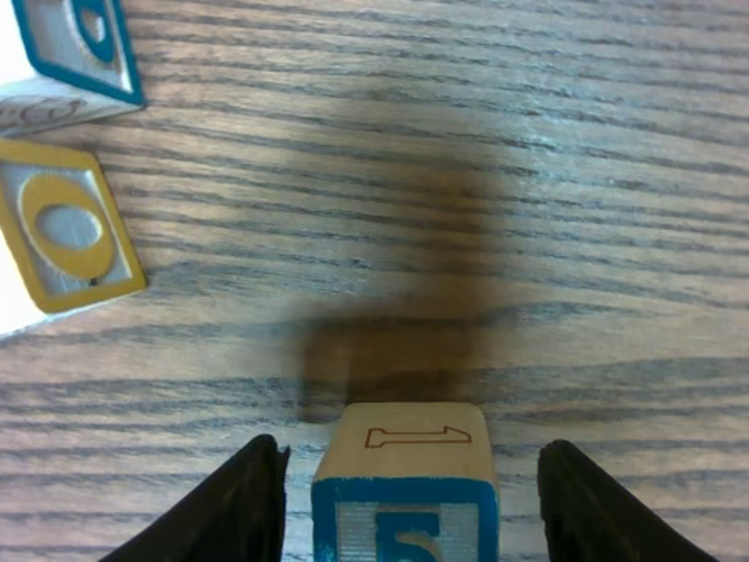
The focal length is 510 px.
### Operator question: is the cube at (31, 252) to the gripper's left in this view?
Yes.

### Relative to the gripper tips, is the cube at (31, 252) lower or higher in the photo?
Higher.

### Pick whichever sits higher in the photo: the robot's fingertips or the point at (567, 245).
The point at (567, 245).

